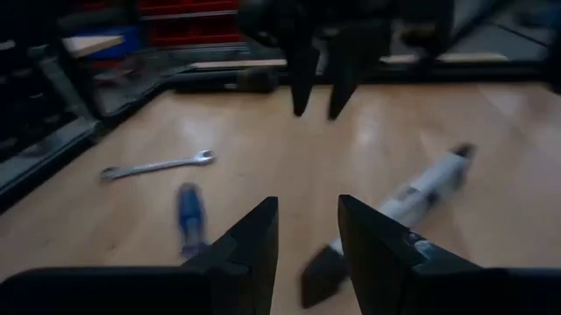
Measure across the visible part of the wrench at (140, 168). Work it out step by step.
Physical size ≈ 14.4 cm
Edge pixels: (100, 175), (214, 156)
Size in the image = √((214 - 100)² + (175 - 156)²) = 116 px
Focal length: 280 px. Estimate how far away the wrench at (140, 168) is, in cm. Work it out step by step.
Distance = focal length · physical size / size in the image = 280 · 14.4 / 116 = 34.8 cm
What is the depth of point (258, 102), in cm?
51.2
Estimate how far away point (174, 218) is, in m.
0.288
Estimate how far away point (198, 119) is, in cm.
47.5
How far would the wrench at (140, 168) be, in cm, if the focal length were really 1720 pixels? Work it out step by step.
Distance = focal length · physical size / size in the image = 1720 · 14.4 / 116 = 213.5 cm
